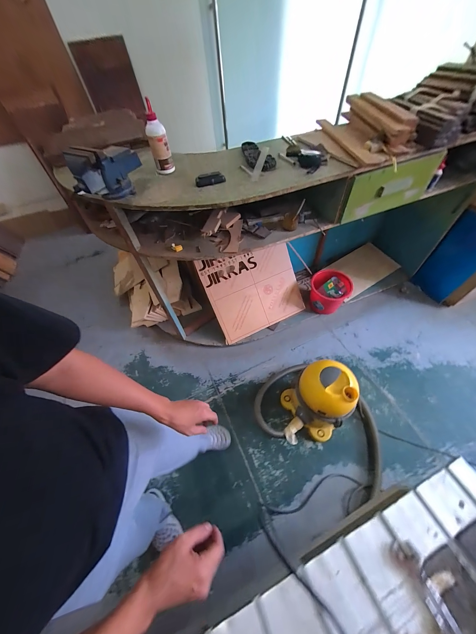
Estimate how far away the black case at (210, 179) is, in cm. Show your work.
Opposite edges: (195, 182), (225, 176)
Real span ≈ 11.4 cm
Span in the image = sqrt((225 - 195)^2 + (182 - 176)^2) = 31 px
Focal length ≈ 220 px
Distance from the camera = focal length * real span / span in the image = 220 * 11.4 / 31 = 80.9 cm
